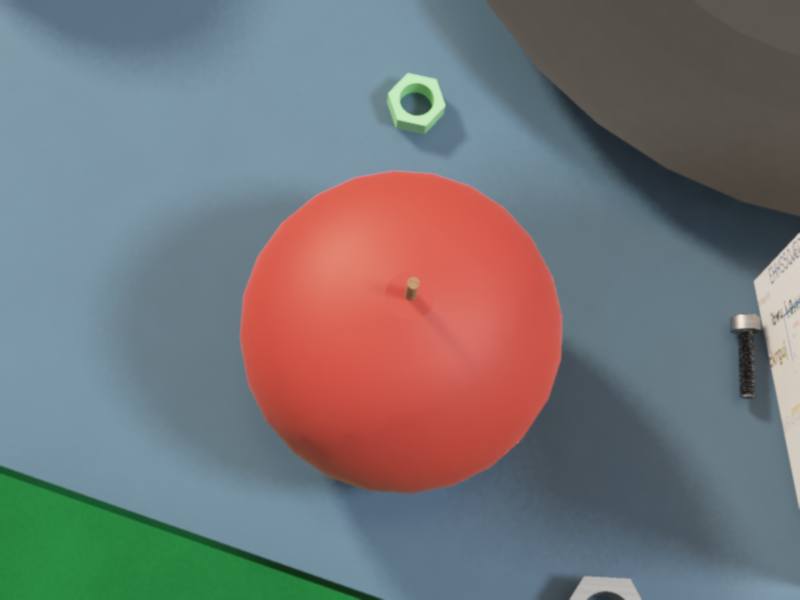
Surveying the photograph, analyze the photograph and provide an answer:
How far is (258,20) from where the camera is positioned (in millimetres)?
483

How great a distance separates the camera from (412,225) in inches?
15.88

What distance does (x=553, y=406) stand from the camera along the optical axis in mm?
463

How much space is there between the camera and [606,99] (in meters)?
0.463

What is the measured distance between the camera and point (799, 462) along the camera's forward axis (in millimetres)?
454

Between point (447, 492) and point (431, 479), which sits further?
point (447, 492)

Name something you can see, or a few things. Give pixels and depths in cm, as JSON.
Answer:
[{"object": "nut", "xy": [419, 87], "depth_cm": 47.7}]

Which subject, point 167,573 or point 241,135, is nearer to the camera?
point 167,573

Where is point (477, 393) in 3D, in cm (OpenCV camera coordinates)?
(1.7, 2.0, 40.0)

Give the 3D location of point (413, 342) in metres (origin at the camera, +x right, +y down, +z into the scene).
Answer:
(0.003, 0.009, 0.395)

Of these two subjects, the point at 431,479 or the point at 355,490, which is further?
the point at 355,490

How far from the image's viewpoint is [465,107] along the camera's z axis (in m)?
0.481

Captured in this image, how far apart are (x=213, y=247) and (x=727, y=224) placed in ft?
0.431

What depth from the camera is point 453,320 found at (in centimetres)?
39.7

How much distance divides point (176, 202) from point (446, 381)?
0.352 ft

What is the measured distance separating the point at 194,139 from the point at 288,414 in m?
0.097

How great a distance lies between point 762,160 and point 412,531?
0.415ft

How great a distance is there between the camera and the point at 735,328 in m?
0.464
